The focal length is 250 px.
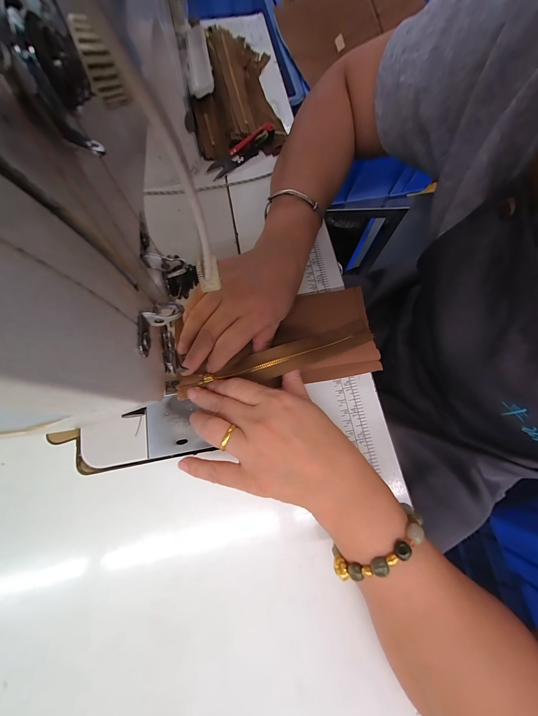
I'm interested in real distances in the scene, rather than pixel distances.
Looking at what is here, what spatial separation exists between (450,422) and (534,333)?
8.90 inches

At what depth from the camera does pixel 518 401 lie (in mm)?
195

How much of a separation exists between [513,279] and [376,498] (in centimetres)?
19.2

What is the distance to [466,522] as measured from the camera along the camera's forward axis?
0.333 metres

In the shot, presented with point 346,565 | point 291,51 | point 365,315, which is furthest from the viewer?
point 291,51

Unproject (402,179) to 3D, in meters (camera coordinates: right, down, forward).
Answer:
(0.326, -0.436, 0.606)

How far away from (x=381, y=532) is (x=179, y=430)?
18.5 centimetres

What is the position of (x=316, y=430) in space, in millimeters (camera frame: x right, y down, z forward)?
(36, 56, 190)

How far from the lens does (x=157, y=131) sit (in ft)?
0.849

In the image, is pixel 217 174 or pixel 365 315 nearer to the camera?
pixel 365 315

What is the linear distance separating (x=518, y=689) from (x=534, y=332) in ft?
0.686

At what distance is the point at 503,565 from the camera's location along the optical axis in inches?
20.19

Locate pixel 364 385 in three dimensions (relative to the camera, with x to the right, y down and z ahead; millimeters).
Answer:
(98, 28, 255)

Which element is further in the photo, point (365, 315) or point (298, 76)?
point (298, 76)

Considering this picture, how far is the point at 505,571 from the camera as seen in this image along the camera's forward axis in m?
0.512

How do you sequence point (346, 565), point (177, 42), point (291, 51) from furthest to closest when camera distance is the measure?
point (291, 51), point (177, 42), point (346, 565)

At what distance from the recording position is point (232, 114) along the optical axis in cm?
33.0

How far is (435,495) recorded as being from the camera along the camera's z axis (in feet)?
1.067

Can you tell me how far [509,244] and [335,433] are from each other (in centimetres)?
19.6

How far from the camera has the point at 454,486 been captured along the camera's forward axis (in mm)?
336

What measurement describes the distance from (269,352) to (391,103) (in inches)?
10.41

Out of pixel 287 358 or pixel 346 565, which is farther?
pixel 287 358

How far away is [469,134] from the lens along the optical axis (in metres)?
0.209
